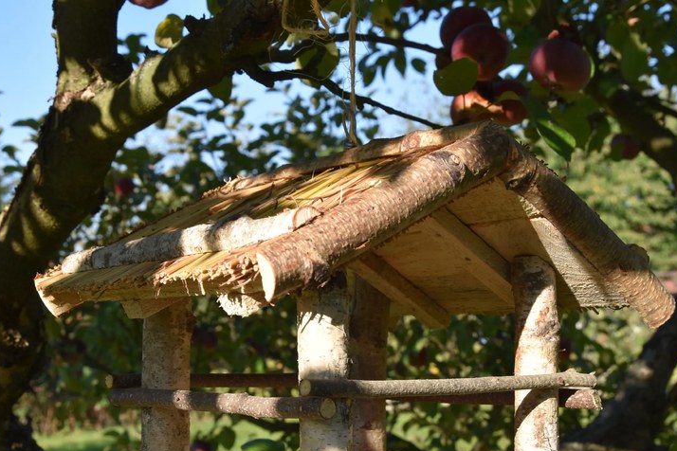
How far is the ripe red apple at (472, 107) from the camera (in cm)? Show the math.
Endpoints: (450, 105), (489, 105)
True span ≈ 9.2 cm
Span in pixels = 489 − 450 = 39 px
Focal length ≈ 940 px
Depth = focal length × true span / span in pixels = 940 × 9.2 / 39 = 221.7 cm
